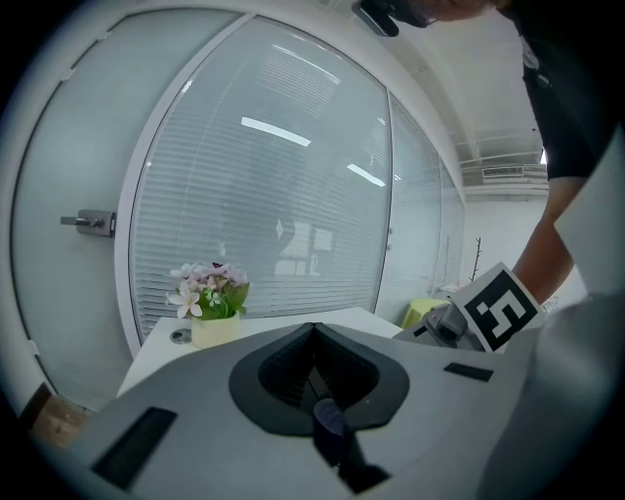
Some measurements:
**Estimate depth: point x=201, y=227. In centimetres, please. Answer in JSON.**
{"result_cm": 36.4}

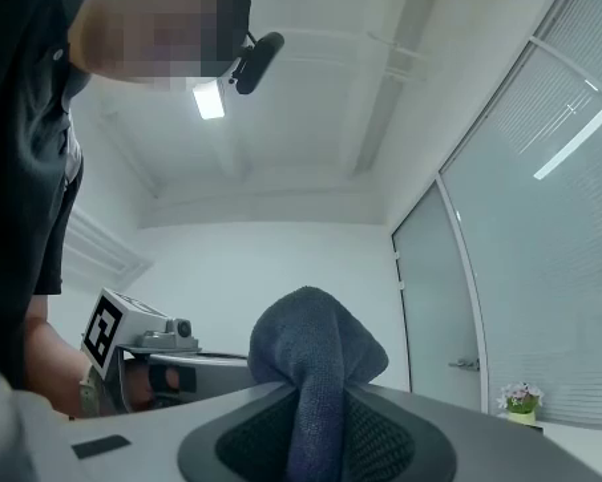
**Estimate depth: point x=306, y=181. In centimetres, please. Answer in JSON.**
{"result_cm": 257.4}

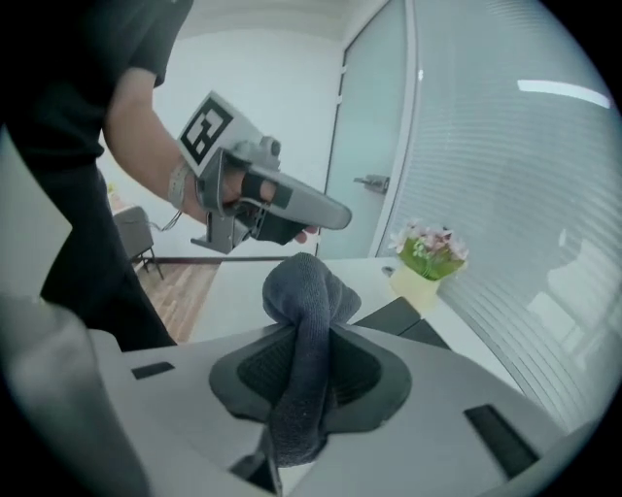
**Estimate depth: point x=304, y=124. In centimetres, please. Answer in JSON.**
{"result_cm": 104.8}

